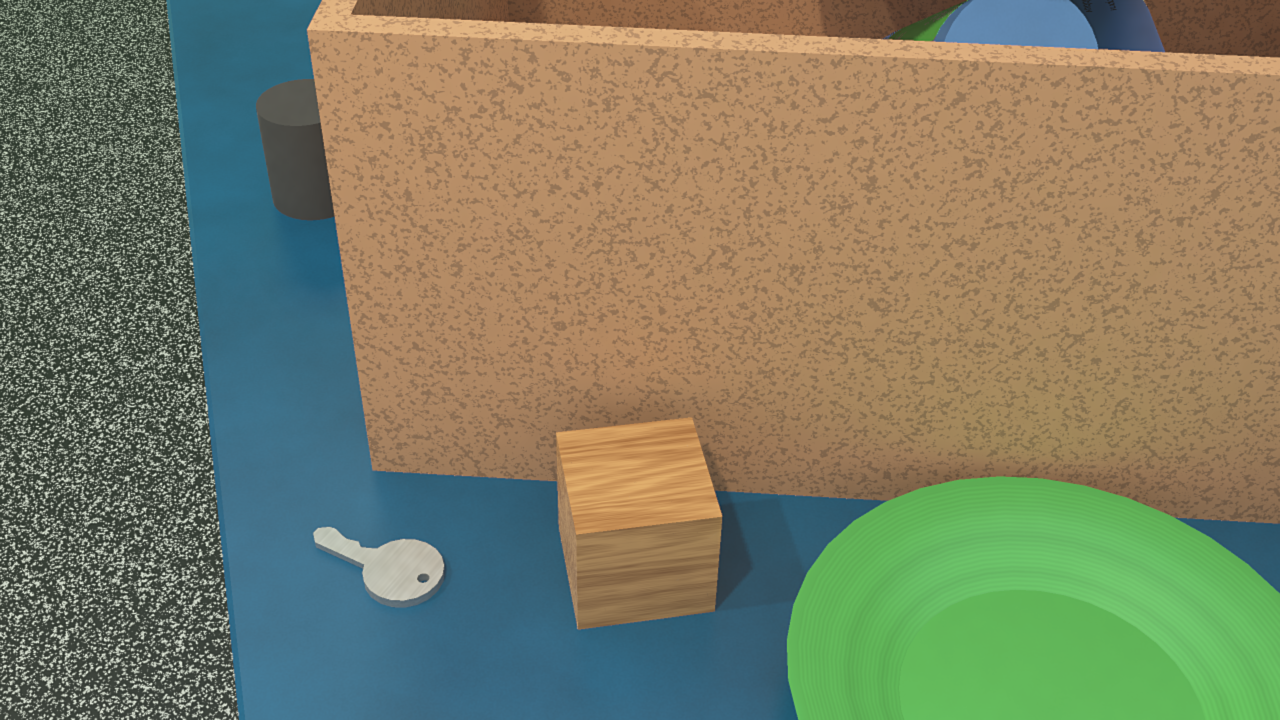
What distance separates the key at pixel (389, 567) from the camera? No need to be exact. Roughly 46cm
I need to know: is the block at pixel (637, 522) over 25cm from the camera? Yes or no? Yes
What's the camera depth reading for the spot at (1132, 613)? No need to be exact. Roughly 45cm
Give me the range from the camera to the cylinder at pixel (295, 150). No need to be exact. Roughly 59cm
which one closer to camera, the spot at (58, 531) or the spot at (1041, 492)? The spot at (1041, 492)
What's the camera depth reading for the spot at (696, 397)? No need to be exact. Roughly 47cm
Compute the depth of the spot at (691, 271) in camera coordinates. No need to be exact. Roughly 43cm
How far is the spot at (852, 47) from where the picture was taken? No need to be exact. Roughly 39cm
